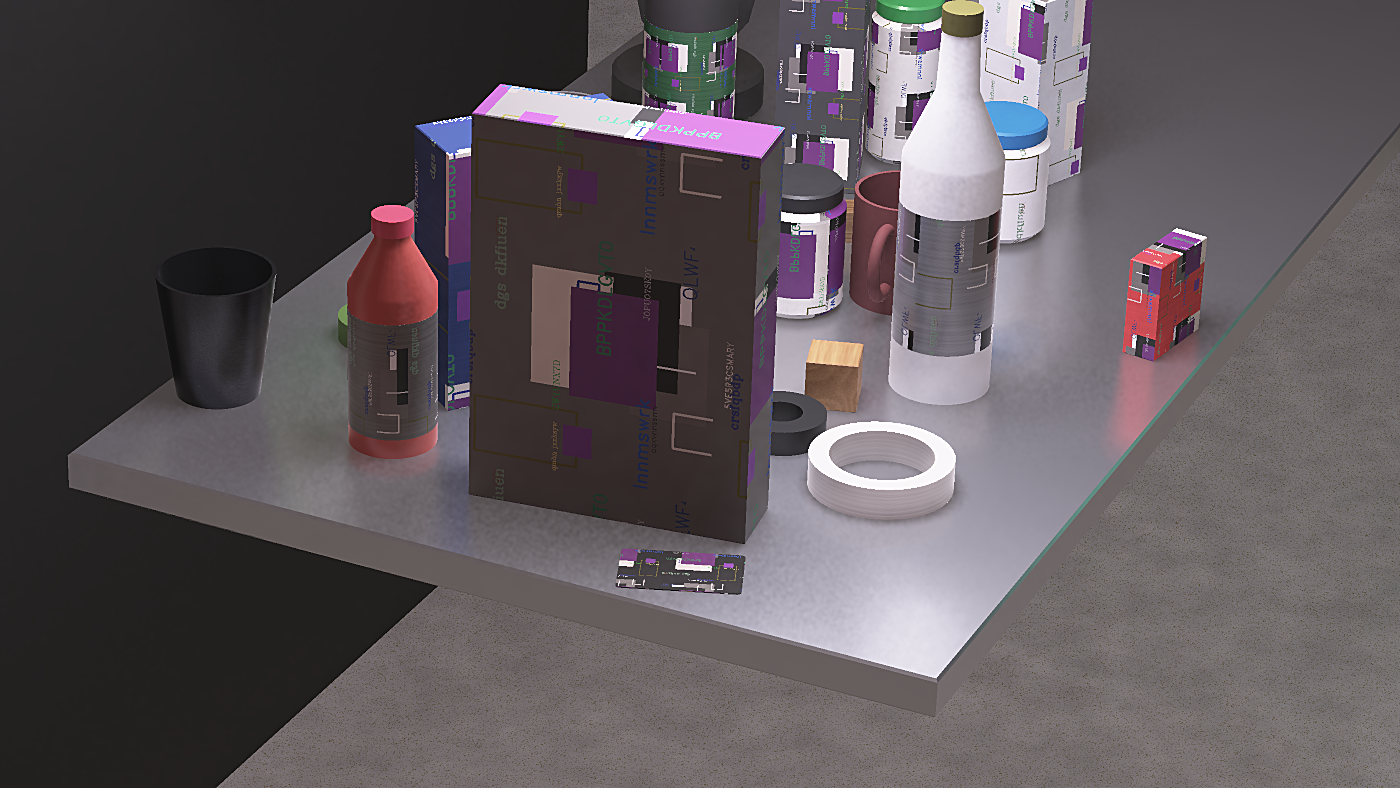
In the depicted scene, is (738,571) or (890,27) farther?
(890,27)

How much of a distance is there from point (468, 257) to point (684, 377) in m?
0.241

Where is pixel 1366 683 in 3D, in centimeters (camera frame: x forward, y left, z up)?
(413.9, -67.7, -29.4)

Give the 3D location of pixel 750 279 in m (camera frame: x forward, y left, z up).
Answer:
(2.738, -0.034, 0.077)

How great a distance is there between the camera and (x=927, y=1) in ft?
11.079

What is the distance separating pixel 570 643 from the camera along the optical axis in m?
4.159

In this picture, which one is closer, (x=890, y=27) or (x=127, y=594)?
(x=890, y=27)

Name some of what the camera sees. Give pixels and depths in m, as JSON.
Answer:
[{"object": "bottle", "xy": [948, 229], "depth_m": 2.966}, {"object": "jar", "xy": [811, 241], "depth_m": 3.120}]

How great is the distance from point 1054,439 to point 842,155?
0.459 m

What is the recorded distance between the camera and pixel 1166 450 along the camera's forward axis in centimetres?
458.6

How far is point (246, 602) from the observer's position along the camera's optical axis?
3867mm

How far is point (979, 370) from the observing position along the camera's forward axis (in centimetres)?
303.1

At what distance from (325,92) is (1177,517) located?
1.165 m

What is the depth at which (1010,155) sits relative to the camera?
3253 millimetres

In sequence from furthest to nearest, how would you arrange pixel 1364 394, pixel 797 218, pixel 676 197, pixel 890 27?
1. pixel 1364 394
2. pixel 890 27
3. pixel 797 218
4. pixel 676 197

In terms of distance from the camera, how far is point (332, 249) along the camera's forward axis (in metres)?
3.870

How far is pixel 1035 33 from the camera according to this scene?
332.7 centimetres

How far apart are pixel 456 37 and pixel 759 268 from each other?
52.38 inches
